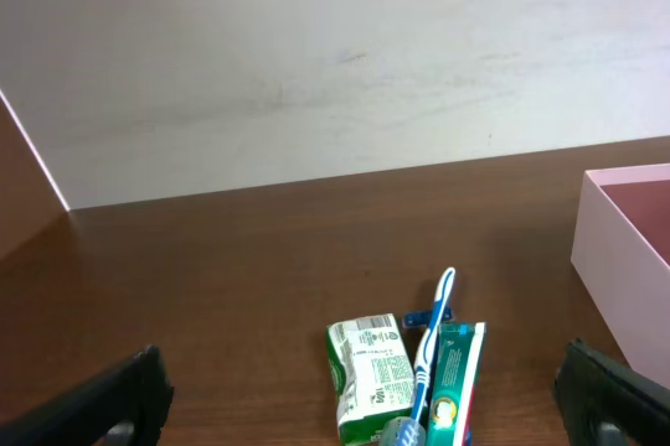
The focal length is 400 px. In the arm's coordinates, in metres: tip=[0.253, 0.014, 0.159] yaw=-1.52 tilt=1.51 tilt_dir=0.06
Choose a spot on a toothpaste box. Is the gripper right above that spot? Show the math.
Toothpaste box: pixel (455, 384)
Where the gripper would land: below the image
Error right in the image ≈ 0.037 m
Error up in the image ≈ 0.101 m
Image right, in the arm's axes = (cos(yaw), sin(yaw)) = (cos(-1.52), sin(-1.52)) = (0.051, -0.999)
Image up, in the arm's axes = (-sin(yaw), cos(yaw)) = (0.999, 0.051)
Move = error right × image right + error up × image up = 0.037 × (0.051, -0.999) + 0.101 × (0.999, 0.051) = (0.103, -0.032) m
Target = tip + move = (0.253, 0.014) + (0.103, -0.032) = (0.356, -0.018) m
Distance to move = √(0.103² + (-0.032)²) = 0.108 m
Lined up (within 0.02 m)? 0.108 ≥ 0.02, so no
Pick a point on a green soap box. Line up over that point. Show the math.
Green soap box: pixel (371, 371)
Where the gripper would land: below the image
Error right in the image ≈ -0.015 m
Error up in the image ≈ 0.117 m
Image right, in the arm's axes = (cos(yaw), sin(yaw)) = (cos(-1.52), sin(-1.52)) = (0.051, -0.999)
Image up, in the arm's axes = (-sin(yaw), cos(yaw)) = (0.999, 0.051)
Move = error right × image right + error up × image up = -0.015 × (0.051, -0.999) + 0.117 × (0.999, 0.051) = (0.116, 0.021) m
Target = tip + move = (0.253, 0.014) + (0.116, 0.021) = (0.369, 0.035) m
Distance to move = √(0.116² + 0.021²) = 0.118 m
Lined up before the move (within 0.02 m)? 0.118 ≥ 0.02, so no
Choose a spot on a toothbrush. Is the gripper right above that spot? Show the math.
Toothbrush: pixel (433, 328)
Where the gripper would land: below the image
Error right in the image ≈ 0.031 m
Error up in the image ≈ 0.153 m
Image right, in the arm's axes = (cos(yaw), sin(yaw)) = (cos(-1.52), sin(-1.52)) = (0.051, -0.999)
Image up, in the arm's axes = (-sin(yaw), cos(yaw)) = (0.999, 0.051)
Move = error right × image right + error up × image up = 0.031 × (0.051, -0.999) + 0.153 × (0.999, 0.051) = (0.154, -0.023) m
Target = tip + move = (0.253, 0.014) + (0.154, -0.023) = (0.407, -0.009) m
Distance to move = √(0.154² + (-0.023)²) = 0.156 m
Lined up (within 0.02 m)? 0.156 ≥ 0.02, so no
